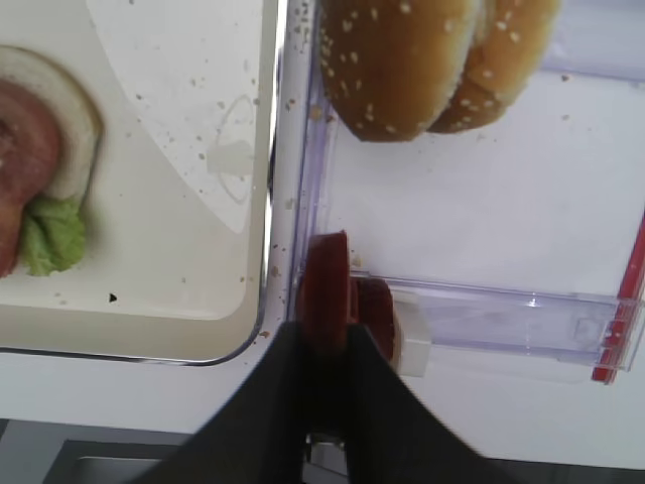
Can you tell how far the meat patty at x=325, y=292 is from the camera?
10.9 centimetres
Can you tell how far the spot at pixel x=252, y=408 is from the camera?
8.0 centimetres
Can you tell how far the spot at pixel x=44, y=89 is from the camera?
19.8 centimetres
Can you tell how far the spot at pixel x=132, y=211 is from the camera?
22.9 centimetres
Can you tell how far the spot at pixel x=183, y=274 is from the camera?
23.9 centimetres
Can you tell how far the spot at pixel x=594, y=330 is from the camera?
25.6 centimetres
